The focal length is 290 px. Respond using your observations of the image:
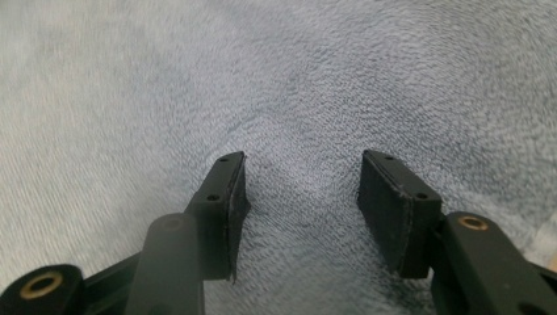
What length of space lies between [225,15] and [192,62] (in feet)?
0.13

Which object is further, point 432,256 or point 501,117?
point 501,117

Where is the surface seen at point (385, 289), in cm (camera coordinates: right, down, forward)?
(3.9, 4.8, 10.3)

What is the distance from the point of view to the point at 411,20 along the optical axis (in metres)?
0.15

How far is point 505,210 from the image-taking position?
118mm

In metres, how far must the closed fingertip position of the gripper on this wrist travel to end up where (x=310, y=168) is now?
0.03

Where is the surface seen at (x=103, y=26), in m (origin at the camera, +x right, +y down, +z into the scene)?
(-0.129, -0.096, 0.208)

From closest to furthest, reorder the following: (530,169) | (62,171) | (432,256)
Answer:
(432,256) < (530,169) < (62,171)

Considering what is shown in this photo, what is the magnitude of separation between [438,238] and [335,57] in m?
0.12

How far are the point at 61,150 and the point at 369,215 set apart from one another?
0.18 m

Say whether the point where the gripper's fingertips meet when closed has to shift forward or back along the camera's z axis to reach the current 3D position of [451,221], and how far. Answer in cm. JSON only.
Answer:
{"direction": "back", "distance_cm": 4.5}

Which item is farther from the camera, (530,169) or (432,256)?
(530,169)

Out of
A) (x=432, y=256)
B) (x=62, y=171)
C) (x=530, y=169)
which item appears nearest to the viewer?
(x=432, y=256)

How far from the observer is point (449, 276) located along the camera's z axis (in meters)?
0.07

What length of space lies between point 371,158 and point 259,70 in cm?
10.0

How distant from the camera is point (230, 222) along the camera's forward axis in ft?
0.25

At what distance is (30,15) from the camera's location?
0.23m

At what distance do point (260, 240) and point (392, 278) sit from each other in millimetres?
58

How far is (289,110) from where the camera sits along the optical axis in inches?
6.15

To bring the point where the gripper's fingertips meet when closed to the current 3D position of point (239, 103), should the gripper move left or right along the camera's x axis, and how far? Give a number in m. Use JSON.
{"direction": "left", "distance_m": 0.031}

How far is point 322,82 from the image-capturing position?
15.7 cm

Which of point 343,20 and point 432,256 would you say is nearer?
point 432,256

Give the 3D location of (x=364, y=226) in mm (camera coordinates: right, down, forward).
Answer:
(35, 28, 116)

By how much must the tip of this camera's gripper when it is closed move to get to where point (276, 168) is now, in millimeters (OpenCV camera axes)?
(-10, -1, 30)

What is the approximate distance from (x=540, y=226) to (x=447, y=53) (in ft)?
0.29

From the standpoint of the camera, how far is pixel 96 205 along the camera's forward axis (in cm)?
15.2

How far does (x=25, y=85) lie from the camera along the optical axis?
0.20 metres
